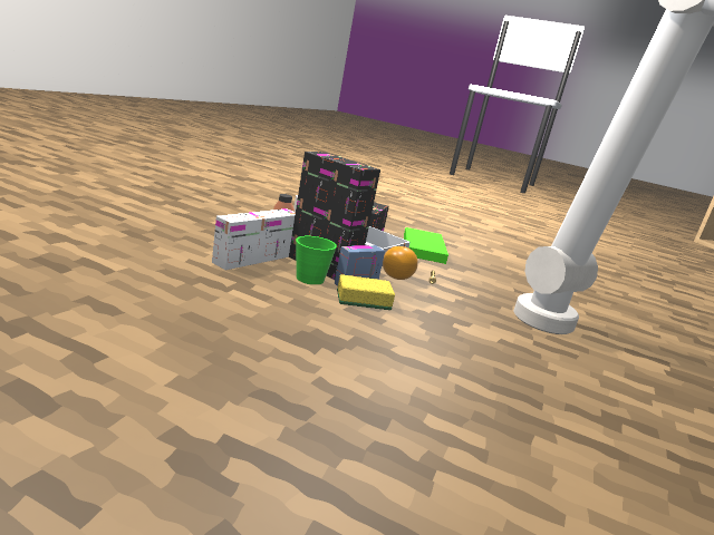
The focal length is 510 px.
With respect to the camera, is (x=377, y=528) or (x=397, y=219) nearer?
(x=377, y=528)

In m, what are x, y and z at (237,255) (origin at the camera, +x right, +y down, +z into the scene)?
(-0.225, -0.022, 0.962)

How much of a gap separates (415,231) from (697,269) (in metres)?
1.049

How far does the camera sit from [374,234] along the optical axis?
126.4cm

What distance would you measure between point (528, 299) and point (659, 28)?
50.4cm

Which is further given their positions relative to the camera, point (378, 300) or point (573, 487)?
point (378, 300)

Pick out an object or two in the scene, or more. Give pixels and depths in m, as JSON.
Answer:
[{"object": "box", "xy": [252, 237], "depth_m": 0.977}, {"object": "sponge", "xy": [365, 292], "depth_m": 0.905}]

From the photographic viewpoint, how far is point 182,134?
230.2 cm

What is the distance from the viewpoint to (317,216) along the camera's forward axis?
3.314ft

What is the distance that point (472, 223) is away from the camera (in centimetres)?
172.1

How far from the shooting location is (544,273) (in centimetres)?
95.3

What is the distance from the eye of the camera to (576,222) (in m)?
0.913

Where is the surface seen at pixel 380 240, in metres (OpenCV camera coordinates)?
(0.059, -0.067, 1.255)

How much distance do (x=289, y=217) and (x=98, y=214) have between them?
16.79 inches

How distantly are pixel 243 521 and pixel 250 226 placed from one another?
0.605 metres

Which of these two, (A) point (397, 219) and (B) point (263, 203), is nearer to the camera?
(B) point (263, 203)

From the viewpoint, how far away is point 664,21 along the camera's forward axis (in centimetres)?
78.1

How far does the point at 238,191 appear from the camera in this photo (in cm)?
152.8
